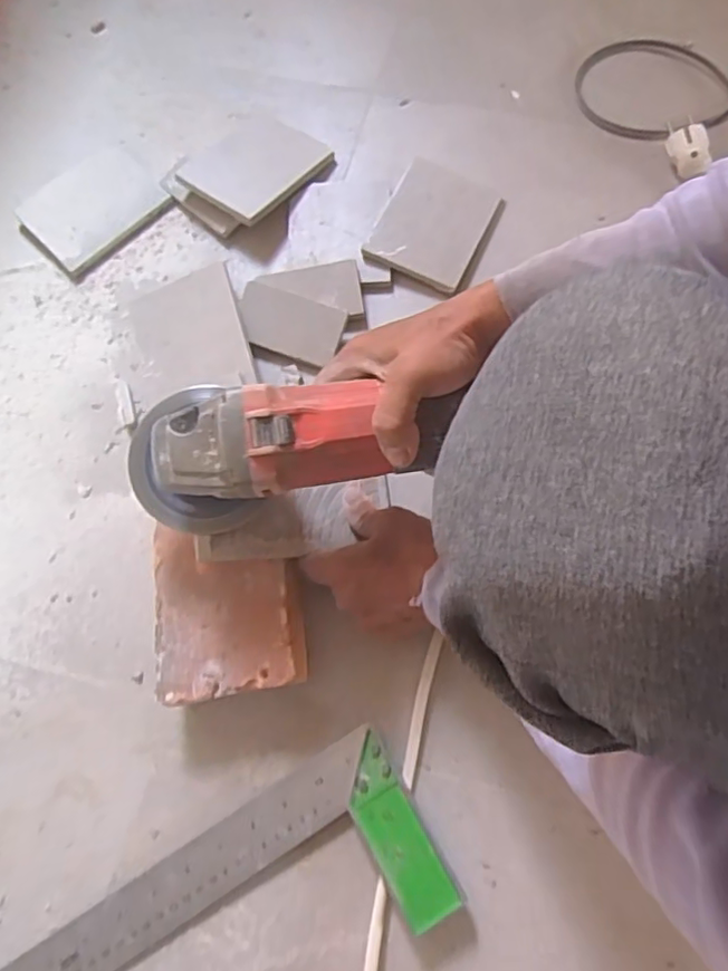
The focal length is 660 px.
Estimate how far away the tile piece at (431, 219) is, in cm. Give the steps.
Edges: (459, 174), (406, 276)
Physical span ≈ 10.8 cm
Apparent span = √((459 - 406)² + (276 - 174)²) = 115 px
Distance from the camera = focal length × physical span / apparent span = 660 × 10.8 / 115 = 62.0 cm
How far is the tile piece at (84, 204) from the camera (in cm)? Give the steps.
Edges: (39, 250), (146, 165)
Physical span ≈ 13.0 cm
Apparent span = √((146 - 39)² + (250 - 165)²) = 137 px
Distance from the camera = focal length × physical span / apparent span = 660 × 13.0 / 137 = 62.6 cm
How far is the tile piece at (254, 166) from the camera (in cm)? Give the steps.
Edges: (176, 177), (333, 153)
Physical span ≈ 15.4 cm
Apparent span = √((333 - 176)² + (177 - 153)²) = 159 px
Distance from the camera = focal length × physical span / apparent span = 660 × 15.4 / 159 = 63.9 cm
